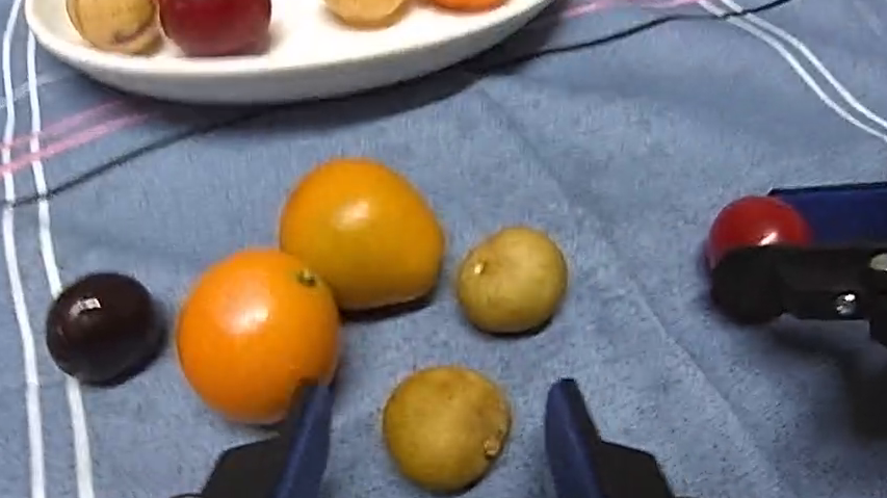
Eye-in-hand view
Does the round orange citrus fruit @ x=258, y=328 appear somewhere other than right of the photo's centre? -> Yes
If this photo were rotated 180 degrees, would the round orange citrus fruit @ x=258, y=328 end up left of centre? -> No
